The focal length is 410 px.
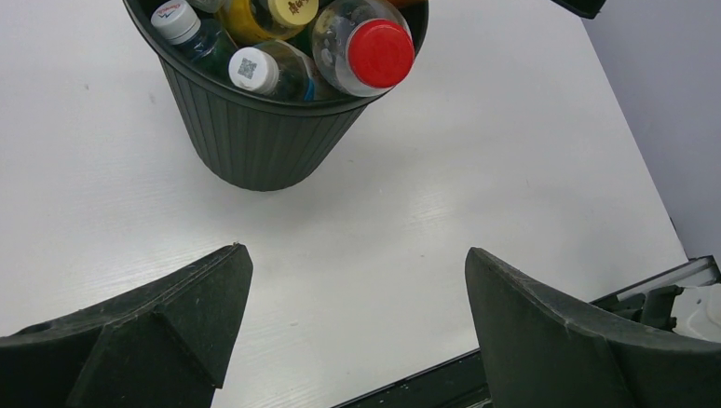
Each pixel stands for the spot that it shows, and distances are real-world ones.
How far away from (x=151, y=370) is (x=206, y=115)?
29.0 centimetres

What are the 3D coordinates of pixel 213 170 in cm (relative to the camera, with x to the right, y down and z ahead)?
(-17.9, -4.1, 49.7)

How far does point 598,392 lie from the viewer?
6.0 cm

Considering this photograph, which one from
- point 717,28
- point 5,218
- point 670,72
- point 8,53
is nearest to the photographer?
point 5,218

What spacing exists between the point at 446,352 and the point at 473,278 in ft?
1.490

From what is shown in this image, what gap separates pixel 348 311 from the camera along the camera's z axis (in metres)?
0.522

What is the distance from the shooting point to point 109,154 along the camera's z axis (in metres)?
0.490

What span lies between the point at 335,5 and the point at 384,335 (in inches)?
16.00

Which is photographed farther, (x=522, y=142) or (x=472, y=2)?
(x=472, y=2)

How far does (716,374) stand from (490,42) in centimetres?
78.0

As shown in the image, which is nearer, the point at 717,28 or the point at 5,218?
the point at 5,218

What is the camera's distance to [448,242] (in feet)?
1.942

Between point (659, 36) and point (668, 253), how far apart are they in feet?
1.363

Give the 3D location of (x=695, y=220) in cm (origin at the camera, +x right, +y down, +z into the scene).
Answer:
(65.1, 3.2, 76.3)

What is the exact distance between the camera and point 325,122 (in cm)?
32.0

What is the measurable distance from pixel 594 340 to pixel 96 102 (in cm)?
58.8

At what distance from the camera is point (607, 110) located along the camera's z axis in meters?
0.777

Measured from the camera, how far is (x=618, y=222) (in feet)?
2.311

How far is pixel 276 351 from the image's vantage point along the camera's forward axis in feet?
1.587

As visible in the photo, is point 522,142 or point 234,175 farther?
point 522,142

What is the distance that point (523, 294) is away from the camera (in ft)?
0.306

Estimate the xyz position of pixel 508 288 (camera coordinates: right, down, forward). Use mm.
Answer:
(37, 21, 101)

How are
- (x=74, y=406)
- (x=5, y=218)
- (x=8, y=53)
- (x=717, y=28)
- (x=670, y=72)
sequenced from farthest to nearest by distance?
(x=670, y=72) → (x=717, y=28) → (x=8, y=53) → (x=5, y=218) → (x=74, y=406)
